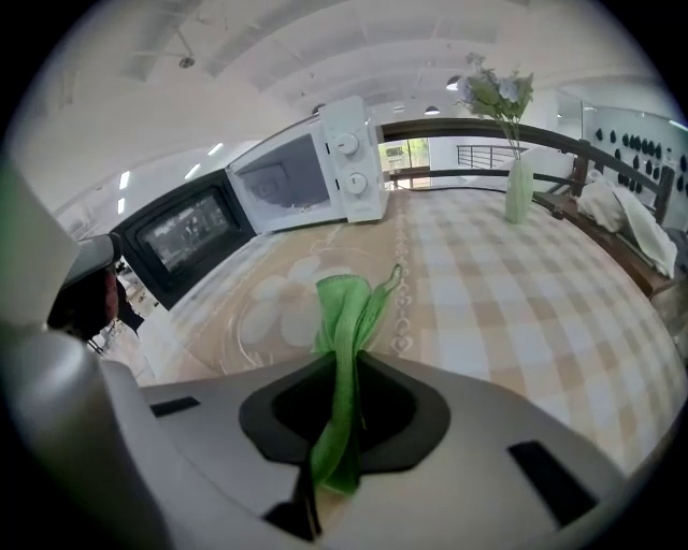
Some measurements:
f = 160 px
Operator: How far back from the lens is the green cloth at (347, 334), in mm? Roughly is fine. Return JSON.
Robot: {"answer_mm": 105}
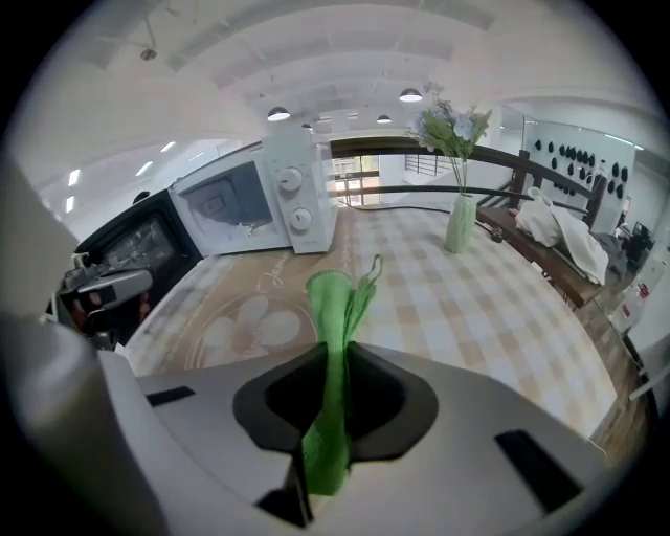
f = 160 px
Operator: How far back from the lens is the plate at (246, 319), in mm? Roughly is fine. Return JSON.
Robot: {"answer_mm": 241}
